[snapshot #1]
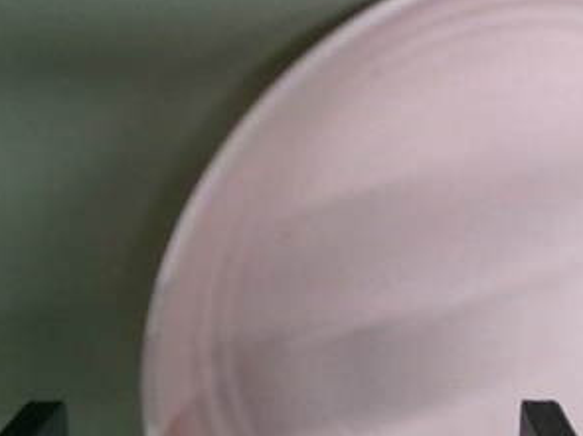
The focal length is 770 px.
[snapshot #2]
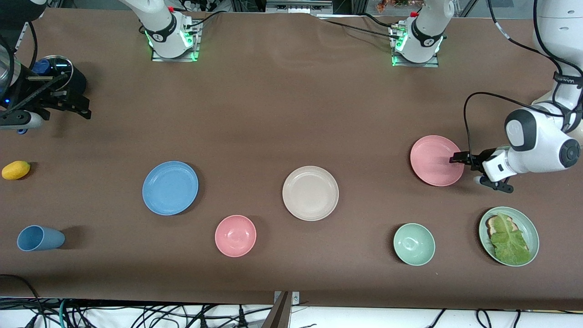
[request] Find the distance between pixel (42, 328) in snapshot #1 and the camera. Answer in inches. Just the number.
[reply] 7
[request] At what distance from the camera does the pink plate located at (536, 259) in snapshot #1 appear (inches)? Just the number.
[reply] 8
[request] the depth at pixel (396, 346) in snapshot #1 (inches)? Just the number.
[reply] 8
